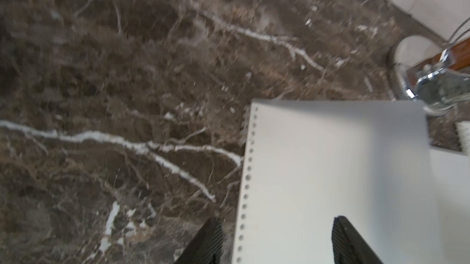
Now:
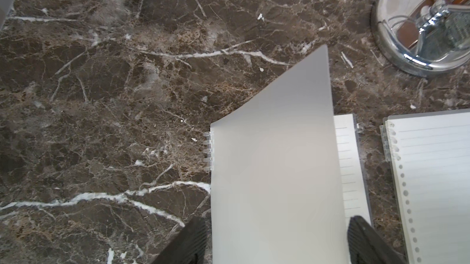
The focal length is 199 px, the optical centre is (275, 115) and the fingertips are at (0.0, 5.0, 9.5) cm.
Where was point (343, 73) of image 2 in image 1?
[364, 93]
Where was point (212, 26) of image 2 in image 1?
[266, 12]
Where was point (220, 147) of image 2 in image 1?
[265, 128]
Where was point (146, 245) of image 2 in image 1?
[161, 206]
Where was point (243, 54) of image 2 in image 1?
[289, 48]
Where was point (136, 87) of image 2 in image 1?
[181, 40]
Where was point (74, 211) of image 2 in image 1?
[77, 150]
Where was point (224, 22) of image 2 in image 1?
[277, 14]
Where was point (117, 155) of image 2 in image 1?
[145, 101]
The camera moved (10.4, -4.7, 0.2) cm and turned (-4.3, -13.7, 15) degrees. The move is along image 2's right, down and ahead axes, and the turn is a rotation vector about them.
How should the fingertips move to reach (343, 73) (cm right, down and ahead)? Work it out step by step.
Match in image 1: (364, 93)
Lens distortion: small
Without the rotation = (364, 93) rotated by (4.3, 13.7, -15) degrees = (418, 40)
Disparity in x = 418 - 343 = 75 px
Pixels from centre = 418 - 275 = 143 px
Depth = (focal length · move right - pixels from centre · move ahead) / disparity = (199 · 10.4 - 143 · 0.2) / 75 = (2069.6 - 28.6) / 75 = 2041 / 75 = 27.2 cm
Right of the camera ≈ 9.2 cm
Down from the camera ≈ -5.4 cm
From the fingertips = (right, down, depth) - fingertips = (9.2, -5.4, 27.2) - (0.0, 5.0, 9.5) = (9.2, -10.4, 17.7) cm
If I closed now, would that point be between the fingertips? no
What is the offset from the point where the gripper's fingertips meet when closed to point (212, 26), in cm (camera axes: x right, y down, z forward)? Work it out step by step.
Match in image 1: (266, 12)
Lens distortion: small
Without the rotation = (266, 12) rotated by (4.3, 13.7, -15) degrees = (284, -8)
Disparity in x = 284 - 212 = 72 px
Pixels from centre = 284 - 275 = 9 px
Depth = (focal length · move right - pixels from centre · move ahead) / disparity = (199 · 10.4 - 9 · 0.2) / 72 = (2069.6 - 1.8) / 72 = 2067.8 / 72 = 28.7 cm
Right of the camera ≈ -9.2 cm
Down from the camera ≈ -12.1 cm
From the fingertips = (right, down, depth) - fingertips = (-9.2, -12.1, 28.7) - (0.0, 5.0, 9.5) = (-9.2, -17.1, 19.2) cm
If I closed now, would that point be between the fingertips? no
